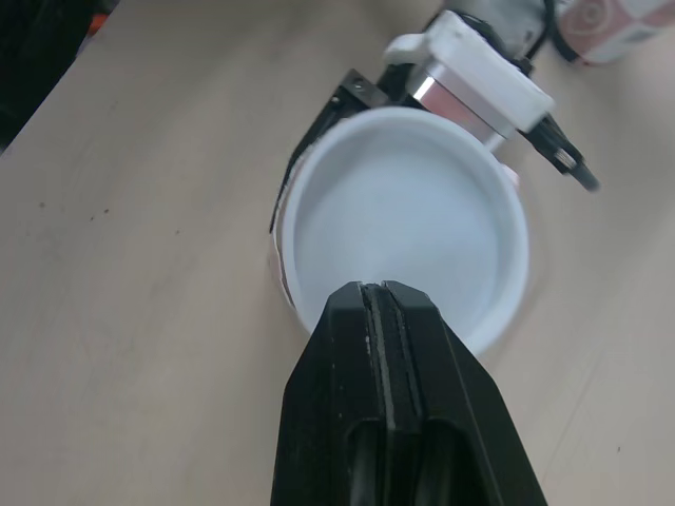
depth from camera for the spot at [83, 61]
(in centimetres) 21.5
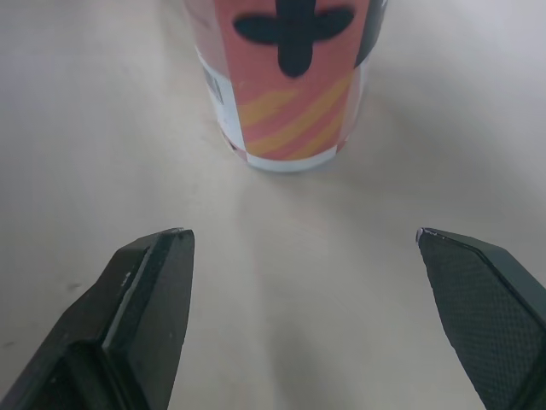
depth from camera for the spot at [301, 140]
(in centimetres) 13.5
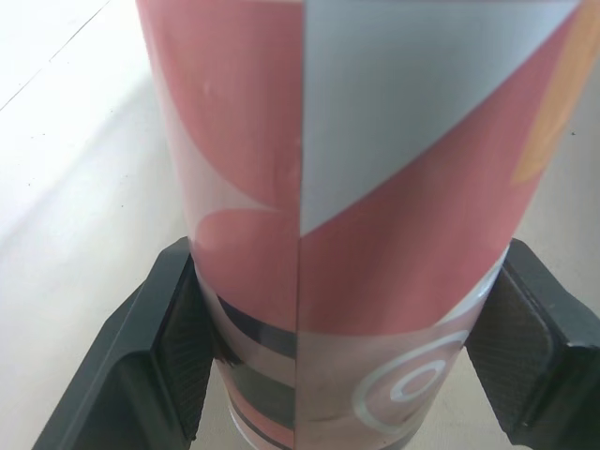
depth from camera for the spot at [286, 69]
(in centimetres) 4.5
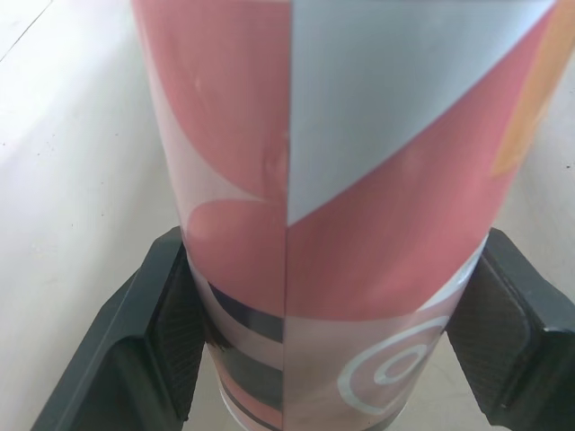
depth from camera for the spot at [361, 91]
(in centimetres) 4.4
